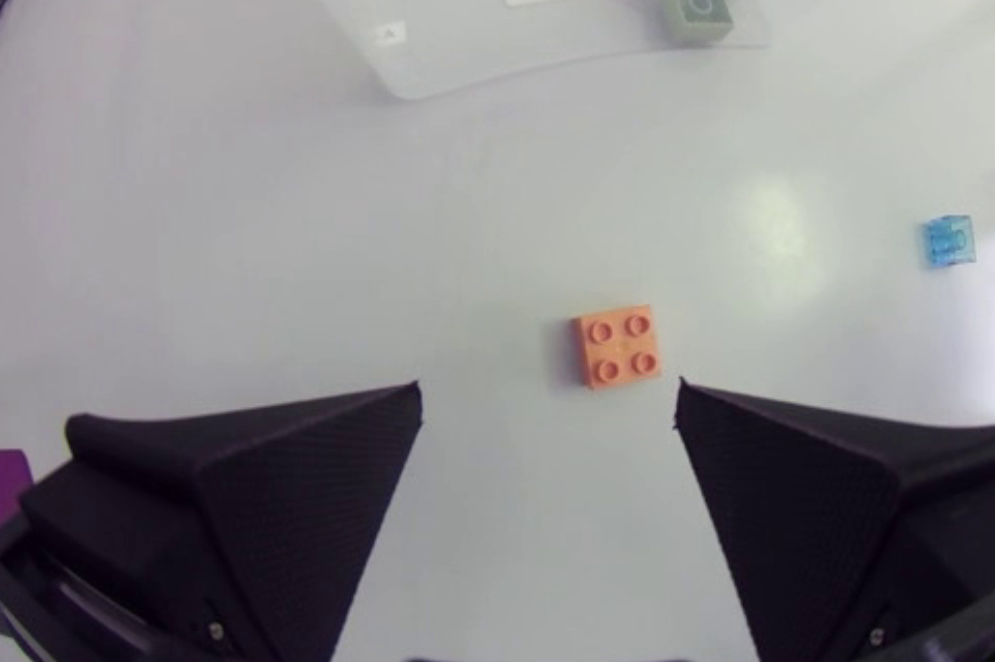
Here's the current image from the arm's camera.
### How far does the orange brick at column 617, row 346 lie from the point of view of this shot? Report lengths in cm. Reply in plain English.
Seen from the camera, the orange brick at column 617, row 346 lies at a depth of 19.4cm.

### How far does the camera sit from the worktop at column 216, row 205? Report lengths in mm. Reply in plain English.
The worktop at column 216, row 205 is at a depth of 200mm.

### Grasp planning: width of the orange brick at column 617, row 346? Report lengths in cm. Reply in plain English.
The span of the orange brick at column 617, row 346 from edge to edge is 3.5cm.

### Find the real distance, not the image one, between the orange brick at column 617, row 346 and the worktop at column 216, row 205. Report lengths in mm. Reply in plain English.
The 3D distance between the orange brick at column 617, row 346 and the worktop at column 216, row 205 comes to 214mm.

